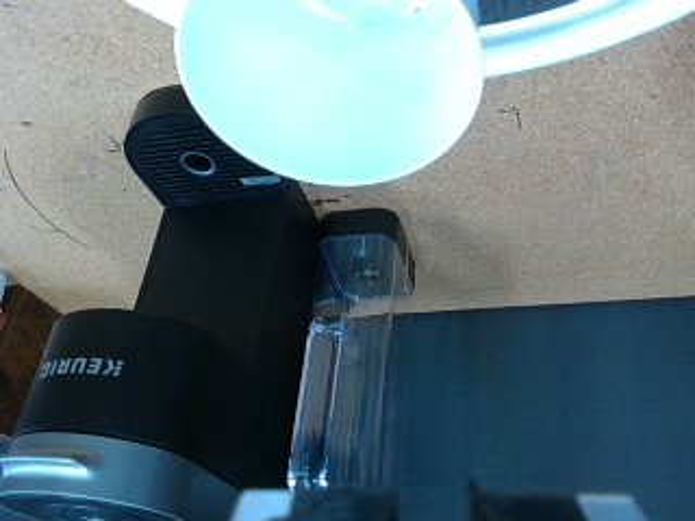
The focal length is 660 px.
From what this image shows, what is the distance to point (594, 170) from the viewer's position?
55.4cm

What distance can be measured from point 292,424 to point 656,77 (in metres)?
0.377

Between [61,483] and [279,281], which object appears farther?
[279,281]

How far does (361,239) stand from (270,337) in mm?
144

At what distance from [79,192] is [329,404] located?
34.2 centimetres

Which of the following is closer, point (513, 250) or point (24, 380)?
point (513, 250)

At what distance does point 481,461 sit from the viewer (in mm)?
687

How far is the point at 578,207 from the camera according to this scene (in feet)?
1.958

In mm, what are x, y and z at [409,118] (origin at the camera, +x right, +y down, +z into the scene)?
(14, -40, 188)

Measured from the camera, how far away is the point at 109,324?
40.4 cm

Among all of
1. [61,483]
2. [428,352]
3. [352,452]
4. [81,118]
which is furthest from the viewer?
[428,352]

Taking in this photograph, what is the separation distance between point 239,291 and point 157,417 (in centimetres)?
15.6

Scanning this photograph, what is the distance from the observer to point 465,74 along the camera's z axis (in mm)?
161

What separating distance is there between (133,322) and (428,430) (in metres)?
0.404

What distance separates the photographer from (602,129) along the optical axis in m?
0.513

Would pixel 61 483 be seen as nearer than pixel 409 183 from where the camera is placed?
Yes

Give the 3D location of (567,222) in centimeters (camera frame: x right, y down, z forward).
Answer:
(19.4, -3.4, 61.7)

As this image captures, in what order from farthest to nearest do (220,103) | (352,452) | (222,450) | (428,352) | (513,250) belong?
1. (428,352)
2. (513,250)
3. (352,452)
4. (222,450)
5. (220,103)

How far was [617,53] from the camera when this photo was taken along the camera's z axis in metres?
0.453

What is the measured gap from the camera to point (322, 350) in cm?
50.7

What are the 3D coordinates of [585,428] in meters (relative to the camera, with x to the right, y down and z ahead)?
(0.229, 0.171, 0.676)

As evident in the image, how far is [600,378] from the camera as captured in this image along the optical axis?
69.5cm

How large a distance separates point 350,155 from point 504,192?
42.1cm
